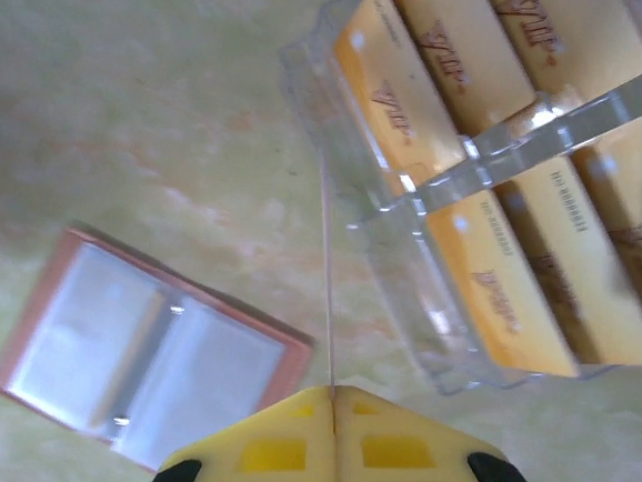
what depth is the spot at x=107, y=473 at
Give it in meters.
Around 0.25 m

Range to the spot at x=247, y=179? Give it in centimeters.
Around 25 cm

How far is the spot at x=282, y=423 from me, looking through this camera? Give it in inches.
Around 3 in

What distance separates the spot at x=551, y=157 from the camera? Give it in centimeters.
Around 17 cm

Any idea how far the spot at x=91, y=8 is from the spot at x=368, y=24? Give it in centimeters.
Around 18 cm

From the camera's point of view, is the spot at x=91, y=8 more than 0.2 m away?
Yes

